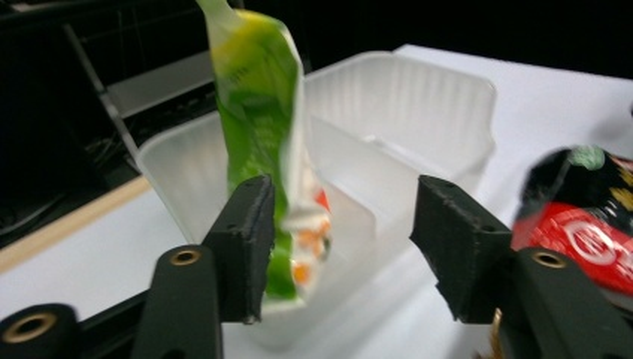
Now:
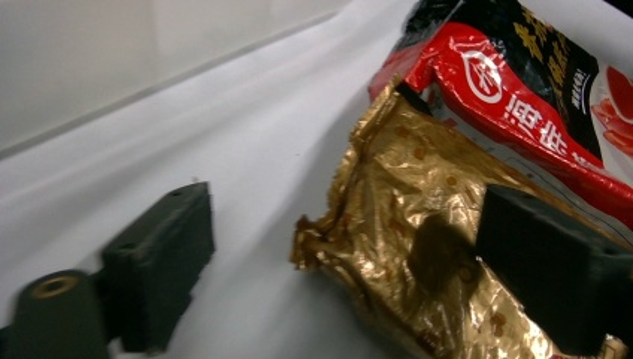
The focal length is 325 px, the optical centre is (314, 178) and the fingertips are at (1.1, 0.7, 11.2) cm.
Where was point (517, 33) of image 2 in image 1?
[614, 197]
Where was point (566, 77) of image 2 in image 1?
out of view
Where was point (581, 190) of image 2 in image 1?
out of view
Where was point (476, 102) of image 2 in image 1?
[590, 266]
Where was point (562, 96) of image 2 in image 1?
out of view
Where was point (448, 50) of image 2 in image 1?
[553, 227]
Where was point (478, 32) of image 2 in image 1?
[576, 206]
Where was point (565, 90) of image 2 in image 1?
out of view
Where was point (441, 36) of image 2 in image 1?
[545, 217]
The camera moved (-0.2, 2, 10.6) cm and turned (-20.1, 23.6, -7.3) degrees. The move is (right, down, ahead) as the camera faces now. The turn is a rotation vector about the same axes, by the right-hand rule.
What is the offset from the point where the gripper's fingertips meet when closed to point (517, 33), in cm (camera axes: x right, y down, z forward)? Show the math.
Same point in image 1: (614, 197)
Lens distortion: small
Corrected for the turn = (614, 197) rotated by (20.1, -23.6, 7.3) degrees = (433, 111)
Parallax in x = 433 − 517 = -84 px
Pixels from centre = 433 − 314 = 119 px
Depth = (focal length × move right − pixels from centre × move ahead) ÷ parallax = (325 × (-0.2) − 119 × 10.6) ÷ (-84) = (-65 − 1261.4) ÷ (-84) = -1326.4 ÷ (-84) = 15.8 cm
Right of the camera = (x − centre x) × depth ÷ focal length = (517 − 314) × 15.8 ÷ 325 = 9.9 cm
Down from the camera = (y − centre y) × depth ÷ focal length = (33 − 178) × 15.8 ÷ 325 = -7.0 cm
Offset = (right, down, depth) − fingertips = (9.9, -7.0, 15.8) − (1.1, 0.7, 11.2) = (8.8, -7.7, 4.6) cm
Would the fingertips close on that exact spot? no
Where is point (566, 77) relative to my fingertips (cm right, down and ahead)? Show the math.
Same point in image 1: out of view, so can't triangulate
Depth ≈ 18.5 cm
Right of the camera ≈ 14.5 cm
Down from the camera ≈ -5.9 cm
Offset = (right, down, depth) − fingertips = (14.5, -5.9, 18.5) − (1.1, 0.7, 11.2) = (13.4, -6.6, 7.3) cm
Would the fingertips close on that exact spot? no
